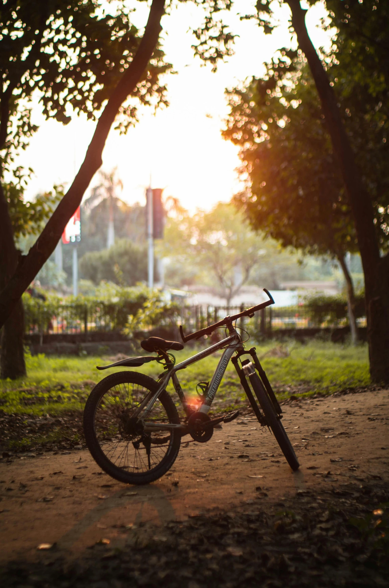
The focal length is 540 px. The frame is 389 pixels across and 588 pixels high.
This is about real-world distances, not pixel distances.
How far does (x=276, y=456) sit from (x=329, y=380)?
5140 millimetres

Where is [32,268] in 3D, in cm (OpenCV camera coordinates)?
(-185, -29, 618)

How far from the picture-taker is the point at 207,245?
3884cm

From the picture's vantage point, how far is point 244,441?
5.66 meters

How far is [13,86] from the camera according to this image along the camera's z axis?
8.40 m

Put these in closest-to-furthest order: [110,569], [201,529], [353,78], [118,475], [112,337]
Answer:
1. [110,569]
2. [201,529]
3. [118,475]
4. [353,78]
5. [112,337]

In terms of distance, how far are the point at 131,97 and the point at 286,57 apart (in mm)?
3023

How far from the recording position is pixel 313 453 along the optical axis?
16.5ft

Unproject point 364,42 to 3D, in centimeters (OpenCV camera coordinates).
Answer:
(311, -459, 984)

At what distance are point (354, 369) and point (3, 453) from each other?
740 cm

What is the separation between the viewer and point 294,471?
441 centimetres

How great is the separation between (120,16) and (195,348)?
9.91 meters

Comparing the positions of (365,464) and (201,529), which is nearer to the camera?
(201,529)

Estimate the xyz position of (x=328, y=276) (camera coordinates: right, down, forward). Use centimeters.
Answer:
(1927, -252, 7756)

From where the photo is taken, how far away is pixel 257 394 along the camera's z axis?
14.5ft

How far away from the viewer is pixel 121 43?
830 cm

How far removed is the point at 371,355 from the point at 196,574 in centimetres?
719

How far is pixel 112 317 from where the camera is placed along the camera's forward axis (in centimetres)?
1702

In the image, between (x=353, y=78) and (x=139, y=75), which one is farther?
(x=353, y=78)

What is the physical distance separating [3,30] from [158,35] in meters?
2.81

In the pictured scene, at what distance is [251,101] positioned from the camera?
43.1 feet

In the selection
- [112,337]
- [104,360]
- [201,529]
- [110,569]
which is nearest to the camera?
[110,569]

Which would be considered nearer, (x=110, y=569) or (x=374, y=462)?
(x=110, y=569)
